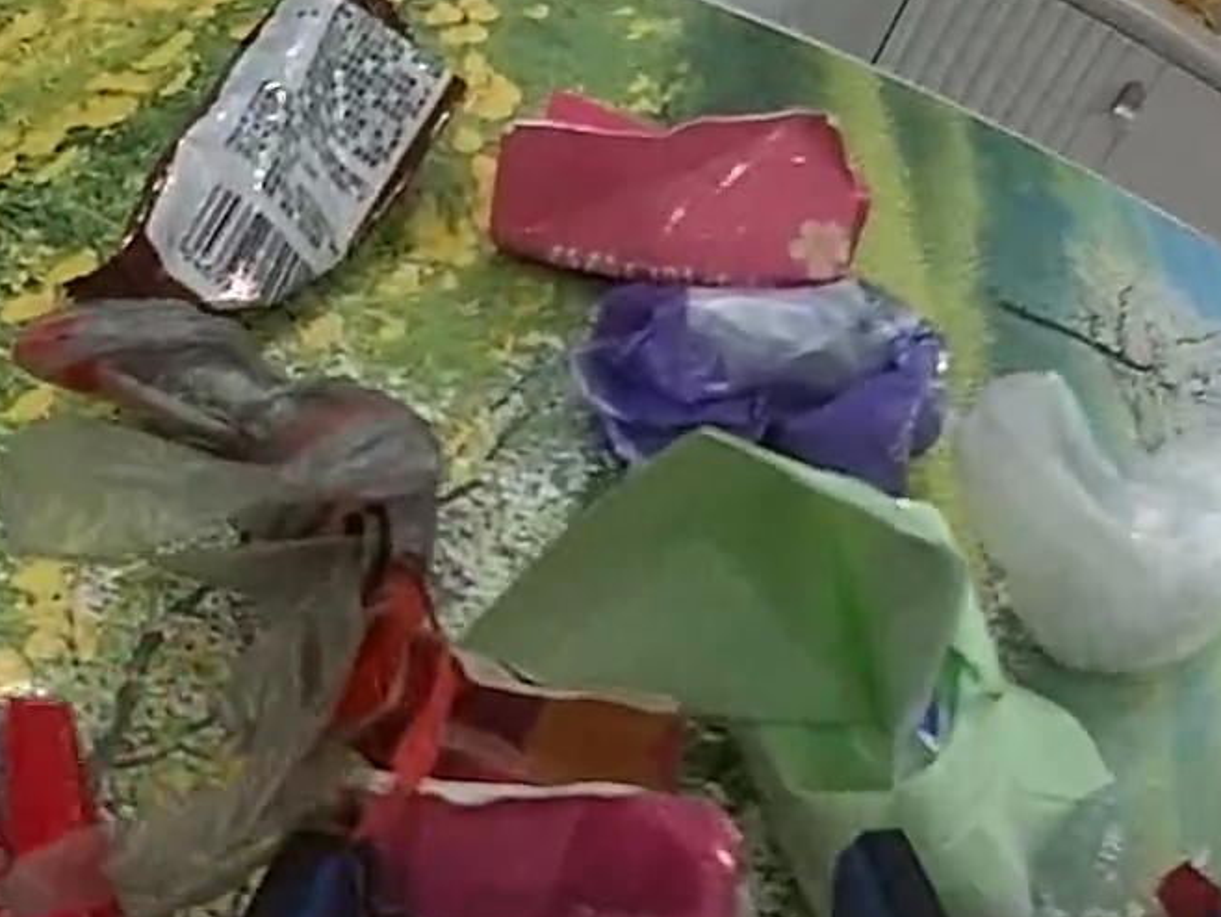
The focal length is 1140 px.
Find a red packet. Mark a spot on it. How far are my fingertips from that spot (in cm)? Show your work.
Where the fingertips would meet: pixel (594, 855), depth ≈ 13.1 cm
Red packet: pixel (596, 190), depth ≈ 20.5 cm
Forward = object depth − fingertip depth = 20.5 − 13.1 = 7.4 cm
Right of the fingertips ≈ 0.0 cm
Down from the fingertips ≈ -10.3 cm
Straight-line distance = √(forward² + right² + down²) = √(7.4² + 0.0² + (-10.3)²) = 12.7 cm
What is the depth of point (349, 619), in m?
0.132
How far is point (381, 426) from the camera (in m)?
0.146
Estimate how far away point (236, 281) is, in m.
0.176
